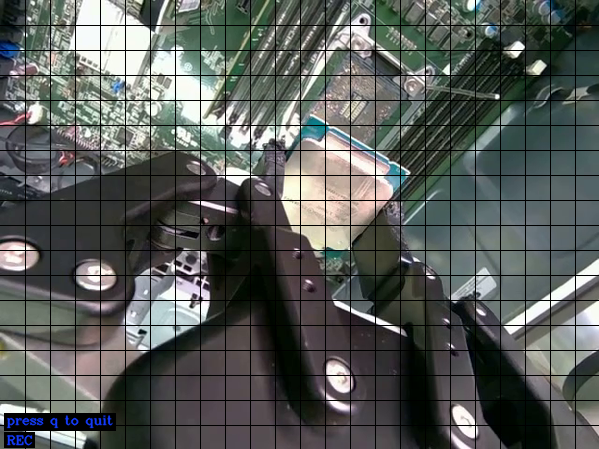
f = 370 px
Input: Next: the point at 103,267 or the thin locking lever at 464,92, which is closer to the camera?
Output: Closer: the point at 103,267
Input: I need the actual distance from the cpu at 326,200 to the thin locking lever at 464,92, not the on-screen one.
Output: Roughly 170 mm in a straight line.
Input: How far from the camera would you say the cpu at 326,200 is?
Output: The depth is 146 mm.
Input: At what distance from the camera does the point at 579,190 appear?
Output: Maybe 184 mm.
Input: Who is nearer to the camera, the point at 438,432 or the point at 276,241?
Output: The point at 438,432 is nearer.
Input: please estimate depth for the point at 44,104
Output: It's roughly 270 mm from the lens.
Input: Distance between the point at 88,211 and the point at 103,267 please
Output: About 15 mm, straight-line.
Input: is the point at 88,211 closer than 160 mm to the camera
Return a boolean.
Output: true
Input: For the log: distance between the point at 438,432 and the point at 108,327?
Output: 59 mm or so.
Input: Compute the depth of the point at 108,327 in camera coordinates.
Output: 60 mm from the camera.
